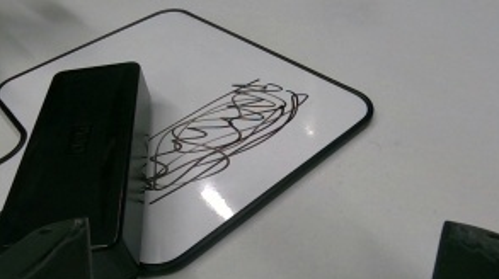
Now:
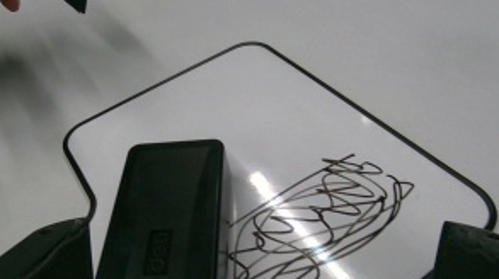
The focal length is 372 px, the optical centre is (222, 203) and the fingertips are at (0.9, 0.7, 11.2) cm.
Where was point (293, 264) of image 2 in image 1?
[207, 158]
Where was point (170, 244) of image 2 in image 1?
[89, 134]
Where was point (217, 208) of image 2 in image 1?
[132, 105]
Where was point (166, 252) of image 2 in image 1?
[85, 139]
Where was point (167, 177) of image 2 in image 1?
[88, 90]
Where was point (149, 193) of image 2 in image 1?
[70, 101]
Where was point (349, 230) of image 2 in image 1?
[255, 130]
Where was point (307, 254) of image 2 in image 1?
[218, 150]
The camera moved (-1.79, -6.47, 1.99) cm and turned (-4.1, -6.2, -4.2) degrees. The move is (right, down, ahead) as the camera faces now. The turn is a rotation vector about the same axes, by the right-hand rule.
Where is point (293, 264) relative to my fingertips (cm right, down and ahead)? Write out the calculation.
Match in image 1: (207, 158)
Lens distortion: small
Corrected for the turn = (207, 158) rotated by (4.1, 6.2, 4.2) degrees = (252, 131)
Shift in y = 131 - 264 = -133 px
Pixels from centre = 131 - 203 = -72 px
Depth = (focal length · move down - pixels from centre · move ahead) / shift = (372 · (-6.47) - (-72) · 1.99) / (-133) = (-2406.84 - (-143.28)) / (-133) = -2263.56 / (-133) = 17.0 cm
Right of the camera = (x - centre x) · depth / focal length = (293 - 222) · 17.0 / 372 = 3.2 cm
Down from the camera = (y - centre y) · depth / focal length = (264 - 203) · 17.0 / 372 = 2.8 cm
Offset = (right, down, depth) - fingertips = (3.2, 2.8, 17.0) - (0.9, 0.7, 11.2) = (2.3, 2.1, 5.8) cm
Between the fingers? no
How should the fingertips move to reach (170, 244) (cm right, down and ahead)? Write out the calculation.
Match in image 1: (89, 134)
Lens distortion: small
Corrected for the turn = (89, 134) rotated by (4.1, 6.2, 4.2) degrees = (137, 101)
Shift in y = 101 - 244 = -143 px
Pixels from centre = 101 - 203 = -102 px
Depth = (focal length · move down - pixels from centre · move ahead) / shift = (372 · (-6.47) - (-102) · 1.99) / (-143) = (-2406.84 - (-202.98)) / (-143) = -2203.86 / (-143) = 15.4 cm
Right of the camera = (x - centre x) · depth / focal length = (170 - 222) · 15.4 / 372 = -2.2 cm
Down from the camera = (y - centre y) · depth / focal length = (244 - 203) · 15.4 / 372 = 1.7 cm
Offset = (right, down, depth) - fingertips = (-2.2, 1.7, 15.4) - (0.9, 0.7, 11.2) = (-3.1, 1.0, 4.2) cm
Between the fingers? no
